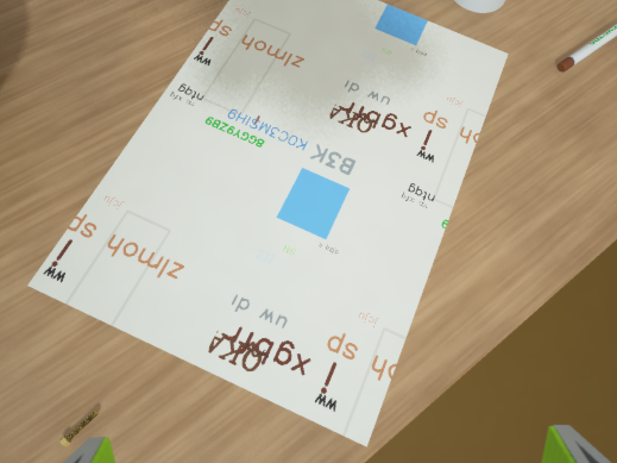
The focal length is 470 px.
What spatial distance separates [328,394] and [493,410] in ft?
2.87

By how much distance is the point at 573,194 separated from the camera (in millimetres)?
313

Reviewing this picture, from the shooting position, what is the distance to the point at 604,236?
0.30 meters

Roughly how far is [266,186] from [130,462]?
17.0cm

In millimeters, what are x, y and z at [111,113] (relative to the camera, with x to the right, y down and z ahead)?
(-130, -78, 312)

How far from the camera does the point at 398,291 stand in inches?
11.17

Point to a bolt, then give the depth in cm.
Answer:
(75,431), 24.7 cm

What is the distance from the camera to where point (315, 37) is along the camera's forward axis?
0.34 meters

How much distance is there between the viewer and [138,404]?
0.26 metres

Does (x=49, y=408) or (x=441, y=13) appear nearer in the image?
(x=49, y=408)

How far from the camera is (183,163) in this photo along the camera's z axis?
30.3 cm

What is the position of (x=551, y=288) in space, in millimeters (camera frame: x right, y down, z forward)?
(154, 36, 290)

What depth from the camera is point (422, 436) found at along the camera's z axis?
0.97 meters

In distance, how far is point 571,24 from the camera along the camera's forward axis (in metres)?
0.36

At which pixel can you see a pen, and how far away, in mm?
(599,41), 350 mm

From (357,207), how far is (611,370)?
1.03 meters

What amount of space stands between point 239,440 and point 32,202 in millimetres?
186
